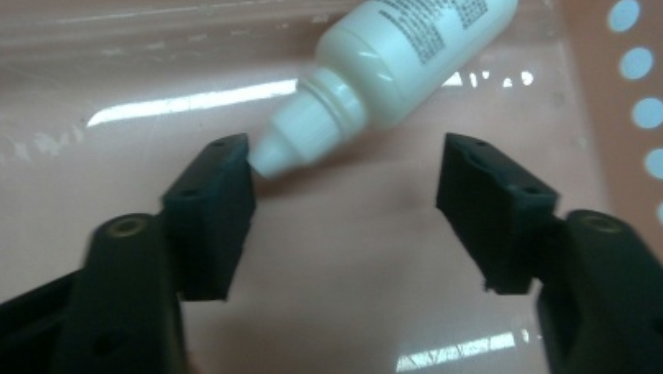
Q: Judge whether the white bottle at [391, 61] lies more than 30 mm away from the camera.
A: yes
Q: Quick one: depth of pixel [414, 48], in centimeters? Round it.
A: 8 cm
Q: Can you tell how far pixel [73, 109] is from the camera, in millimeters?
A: 100 mm
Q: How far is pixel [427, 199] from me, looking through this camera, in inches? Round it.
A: 4 in
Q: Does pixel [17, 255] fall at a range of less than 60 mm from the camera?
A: no
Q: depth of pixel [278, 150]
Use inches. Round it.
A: 3 in
